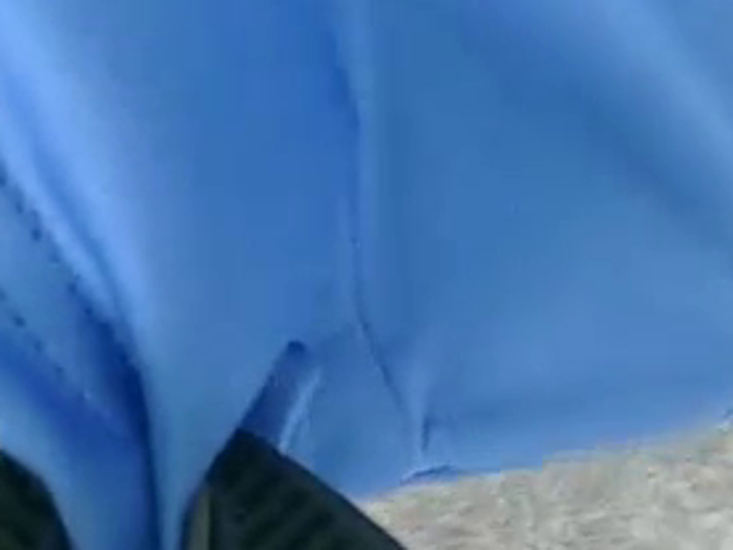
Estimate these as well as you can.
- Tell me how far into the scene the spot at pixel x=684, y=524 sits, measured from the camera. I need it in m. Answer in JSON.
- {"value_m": 0.268}
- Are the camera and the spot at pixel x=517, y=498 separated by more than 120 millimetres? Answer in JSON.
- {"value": true}
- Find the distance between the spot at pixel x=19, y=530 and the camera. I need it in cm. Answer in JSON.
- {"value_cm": 10.8}
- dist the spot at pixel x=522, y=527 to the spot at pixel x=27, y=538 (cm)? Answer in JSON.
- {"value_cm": 17.2}
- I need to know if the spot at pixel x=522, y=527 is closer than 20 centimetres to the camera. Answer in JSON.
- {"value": false}
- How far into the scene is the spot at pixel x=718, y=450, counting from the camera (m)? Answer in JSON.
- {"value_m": 0.259}
